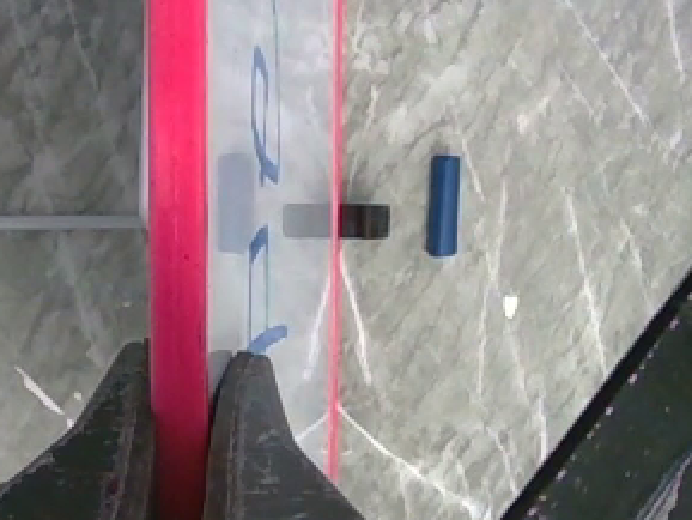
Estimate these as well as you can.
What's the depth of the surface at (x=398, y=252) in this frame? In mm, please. About 432 millimeters from the camera.
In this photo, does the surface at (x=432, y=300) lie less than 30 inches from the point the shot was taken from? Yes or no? yes
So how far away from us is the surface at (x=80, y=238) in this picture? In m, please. Roughly 0.351 meters from the viewpoint.
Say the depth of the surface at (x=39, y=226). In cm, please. 33.9 centimeters.
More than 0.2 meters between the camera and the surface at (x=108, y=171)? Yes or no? yes
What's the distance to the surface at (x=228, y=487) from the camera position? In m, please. 0.091 meters, roughly.
